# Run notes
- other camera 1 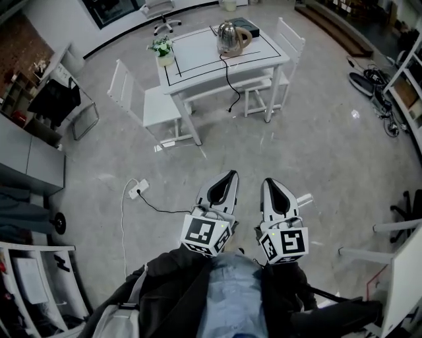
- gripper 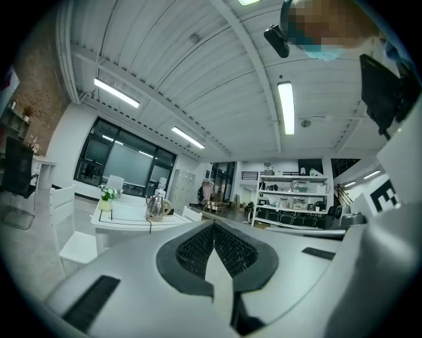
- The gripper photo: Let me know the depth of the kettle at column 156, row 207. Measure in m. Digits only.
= 0.70
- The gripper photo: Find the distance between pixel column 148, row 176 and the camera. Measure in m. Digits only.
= 3.60
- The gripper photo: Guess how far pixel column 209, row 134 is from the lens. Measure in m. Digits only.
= 3.05
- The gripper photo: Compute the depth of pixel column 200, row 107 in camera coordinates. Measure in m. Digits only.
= 2.03
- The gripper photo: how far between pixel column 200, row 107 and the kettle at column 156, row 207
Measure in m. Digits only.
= 2.18
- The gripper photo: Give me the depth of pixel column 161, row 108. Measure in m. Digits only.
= 2.17
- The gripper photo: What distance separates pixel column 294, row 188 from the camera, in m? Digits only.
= 2.09
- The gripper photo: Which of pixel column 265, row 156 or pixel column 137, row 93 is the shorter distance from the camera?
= pixel column 137, row 93
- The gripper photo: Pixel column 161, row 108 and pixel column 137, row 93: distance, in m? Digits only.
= 0.70
